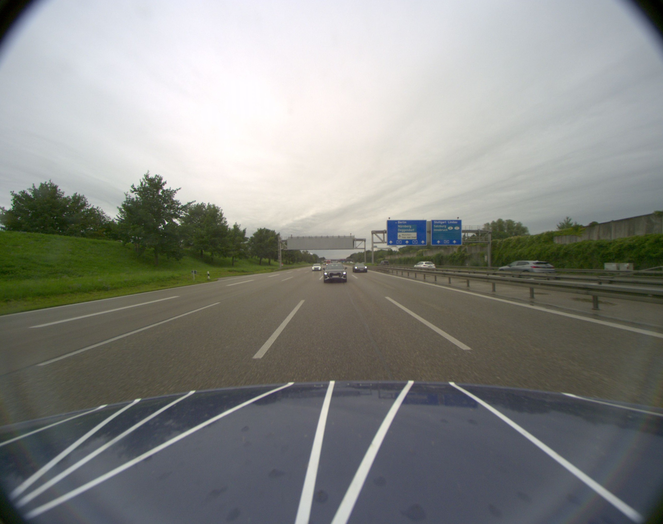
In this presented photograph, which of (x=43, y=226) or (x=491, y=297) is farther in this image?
(x=43, y=226)

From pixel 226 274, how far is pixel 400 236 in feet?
118

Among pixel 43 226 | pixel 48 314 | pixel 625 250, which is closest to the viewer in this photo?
pixel 48 314

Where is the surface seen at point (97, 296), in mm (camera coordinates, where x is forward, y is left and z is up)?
(15159, 15319, -2081)

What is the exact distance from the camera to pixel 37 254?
22.1m

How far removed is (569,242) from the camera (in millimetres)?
33320

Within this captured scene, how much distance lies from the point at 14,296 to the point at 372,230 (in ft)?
160

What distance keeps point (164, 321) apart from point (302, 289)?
327 inches

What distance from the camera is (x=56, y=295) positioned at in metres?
13.6

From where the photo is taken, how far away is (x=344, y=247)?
210 feet

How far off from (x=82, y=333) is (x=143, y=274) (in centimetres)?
2337

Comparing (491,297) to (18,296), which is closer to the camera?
(491,297)

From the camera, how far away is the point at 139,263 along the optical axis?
31.7m

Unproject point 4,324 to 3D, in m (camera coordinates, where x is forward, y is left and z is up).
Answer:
(7.77, 10.95, -1.98)

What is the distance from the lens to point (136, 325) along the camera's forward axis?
23.0ft

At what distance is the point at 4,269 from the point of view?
56.4 feet

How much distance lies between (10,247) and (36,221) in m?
18.7

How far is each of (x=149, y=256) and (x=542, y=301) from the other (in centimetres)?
4513

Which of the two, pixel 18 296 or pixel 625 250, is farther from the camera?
pixel 625 250

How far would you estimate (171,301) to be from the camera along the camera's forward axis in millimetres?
11533

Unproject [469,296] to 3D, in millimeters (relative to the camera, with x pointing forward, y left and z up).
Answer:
(9916, -5820, -1344)

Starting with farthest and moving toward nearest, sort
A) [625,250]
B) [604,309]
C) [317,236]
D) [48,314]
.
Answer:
[317,236]
[625,250]
[48,314]
[604,309]

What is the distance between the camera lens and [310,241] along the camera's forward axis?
6461cm
